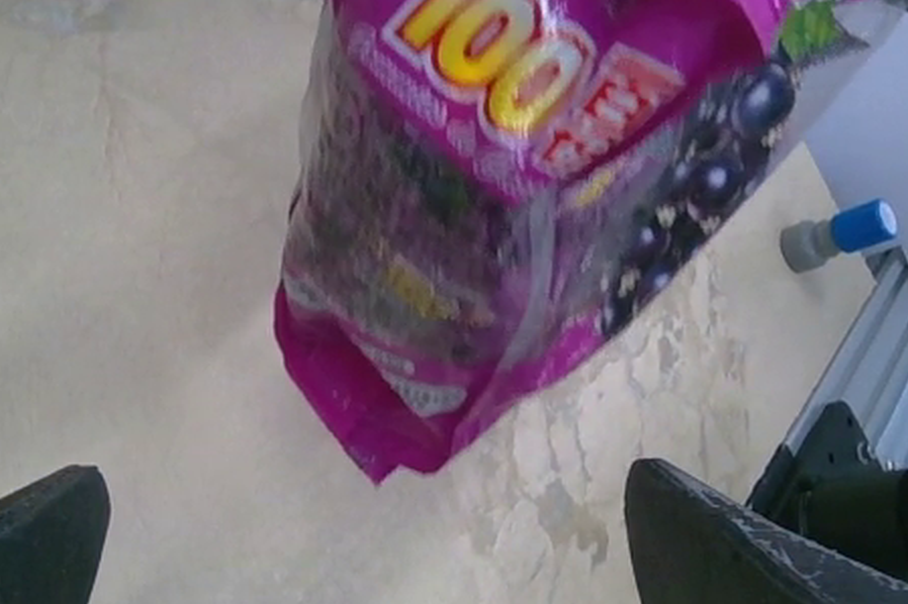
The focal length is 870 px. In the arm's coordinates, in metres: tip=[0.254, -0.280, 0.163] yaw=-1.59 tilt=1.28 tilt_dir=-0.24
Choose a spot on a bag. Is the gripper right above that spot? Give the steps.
Bag: at (494, 164)
Where the gripper would land: (91, 564)
Gap right in the picture ≈ -0.012 m (measured parallel to the ground, though from here the point appears right of the landing spot)
Gap up in the picture ≈ 0.034 m
Picture right, in the arm's axes = (cos(yaw), sin(yaw)) = (cos(-1.59), sin(-1.59)) = (-0.019, -1.000)
Picture up, in the arm's axes = (-sin(yaw), cos(yaw)) = (1.000, -0.019)
Move = gap right × picture right + gap up × picture up = -0.012 × (-0.019, -1.000) + 0.034 × (1.000, -0.019) = (0.034, 0.011) m
New position = tip + move = (0.254, -0.280) + (0.034, 0.011) = (0.288, -0.269) m
Distance to move = √(0.034² + 0.011²) = 0.036 m
Lined up (within 0.02 m)? 0.036 ≥ 0.02, so no
